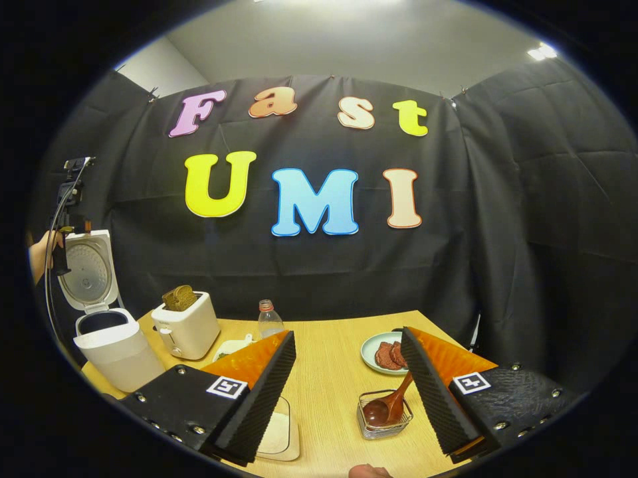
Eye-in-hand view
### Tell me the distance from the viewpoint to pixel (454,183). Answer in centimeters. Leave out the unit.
85.7

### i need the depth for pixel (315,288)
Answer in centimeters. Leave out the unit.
84.8

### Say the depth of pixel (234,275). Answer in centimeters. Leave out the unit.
82.8

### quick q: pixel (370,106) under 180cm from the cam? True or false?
True

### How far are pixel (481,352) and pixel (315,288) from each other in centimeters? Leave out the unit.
83.7

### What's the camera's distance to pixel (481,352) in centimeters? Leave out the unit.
62.2

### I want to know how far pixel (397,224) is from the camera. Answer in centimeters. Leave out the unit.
86.0

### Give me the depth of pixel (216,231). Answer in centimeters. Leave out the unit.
81.6

